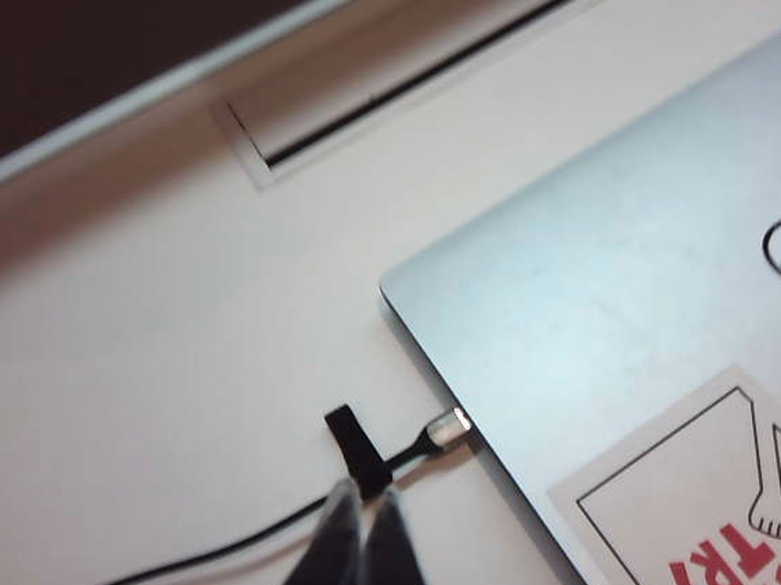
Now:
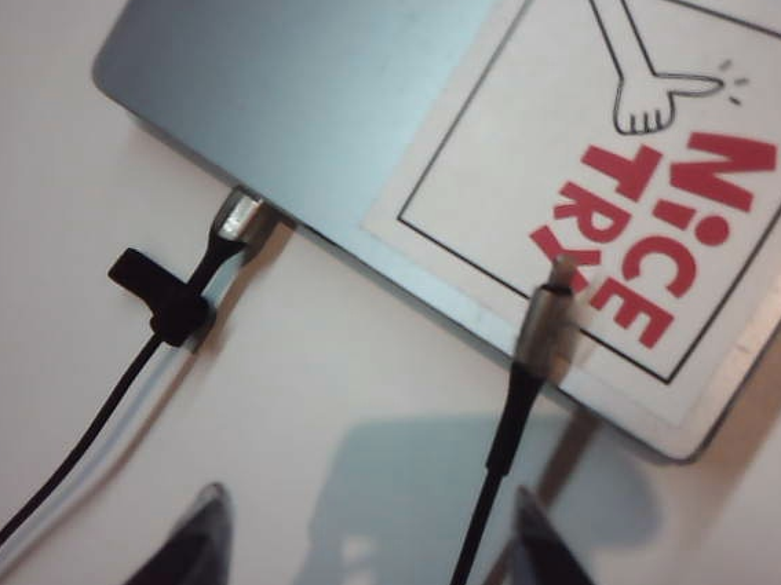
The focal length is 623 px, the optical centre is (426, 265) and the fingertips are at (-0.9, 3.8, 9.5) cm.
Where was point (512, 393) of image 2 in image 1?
out of view
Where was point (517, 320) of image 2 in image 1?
out of view
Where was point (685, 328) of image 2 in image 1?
out of view
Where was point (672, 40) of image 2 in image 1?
out of view
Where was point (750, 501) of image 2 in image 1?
out of view
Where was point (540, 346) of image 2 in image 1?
out of view
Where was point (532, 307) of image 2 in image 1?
out of view
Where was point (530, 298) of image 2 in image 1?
out of view
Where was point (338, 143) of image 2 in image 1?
[548, 425]
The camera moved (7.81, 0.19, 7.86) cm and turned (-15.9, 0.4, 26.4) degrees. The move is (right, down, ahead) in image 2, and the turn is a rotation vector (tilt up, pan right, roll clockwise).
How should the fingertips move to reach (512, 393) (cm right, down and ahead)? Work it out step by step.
Same point in image 1: out of view, so can't triangulate
Depth ≈ 13.6 cm
Right of the camera = (x - centre x) · depth / focal length = (512 - 426) · 13.6 / 623 = 1.9 cm
Down from the camera = (y - centre y) · depth / focal length = (393 - 265) · 13.6 / 623 = 2.8 cm
From the fingertips = (right, down, depth) - fingertips = (1.9, 2.8, 13.6) - (-0.9, 3.8, 9.5) = (2.8, -1.0, 4.1) cm
Would the fingertips close on that exact spot? no
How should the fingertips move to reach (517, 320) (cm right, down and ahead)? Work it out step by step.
Same point in image 1: out of view, so can't triangulate
Depth ≈ 14.4 cm
Right of the camera = (x - centre x) · depth / focal length = (517 - 426) · 14.4 / 623 = 2.1 cm
Down from the camera = (y - centre y) · depth / focal length = (320 - 265) · 14.4 / 623 = 1.3 cm
From the fingertips = (right, down, depth) - fingertips = (2.1, 1.3, 14.4) - (-0.9, 3.8, 9.5) = (3.0, -2.5, 4.9) cm
Would the fingertips close on that exact spot? no
